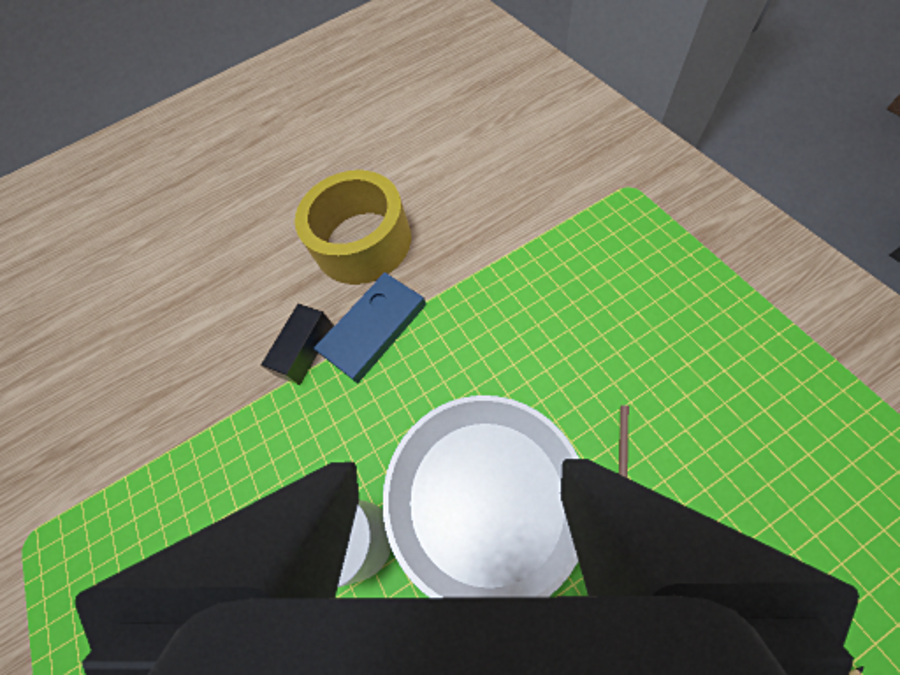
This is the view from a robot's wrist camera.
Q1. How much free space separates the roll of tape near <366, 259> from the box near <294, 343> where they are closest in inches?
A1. 1.7 inches.

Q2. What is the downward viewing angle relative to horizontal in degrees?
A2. 64 deg.

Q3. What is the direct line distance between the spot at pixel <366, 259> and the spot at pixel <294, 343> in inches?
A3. 3.8 inches.

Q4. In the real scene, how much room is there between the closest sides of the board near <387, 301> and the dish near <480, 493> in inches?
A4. 3.1 inches.

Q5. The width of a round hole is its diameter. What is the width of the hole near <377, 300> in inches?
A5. 0.6 inches.

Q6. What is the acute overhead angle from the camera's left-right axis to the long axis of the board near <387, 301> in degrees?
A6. 52 deg.

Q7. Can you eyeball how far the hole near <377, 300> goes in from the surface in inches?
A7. 0.2 inches.

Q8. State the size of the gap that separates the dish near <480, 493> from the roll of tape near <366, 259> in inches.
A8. 6.2 inches.

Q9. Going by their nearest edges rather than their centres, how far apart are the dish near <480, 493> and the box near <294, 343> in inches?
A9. 4.7 inches.

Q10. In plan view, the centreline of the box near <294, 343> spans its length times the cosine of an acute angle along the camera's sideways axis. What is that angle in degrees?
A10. 68 deg.

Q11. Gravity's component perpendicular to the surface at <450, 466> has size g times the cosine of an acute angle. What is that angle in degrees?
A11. 0 deg.

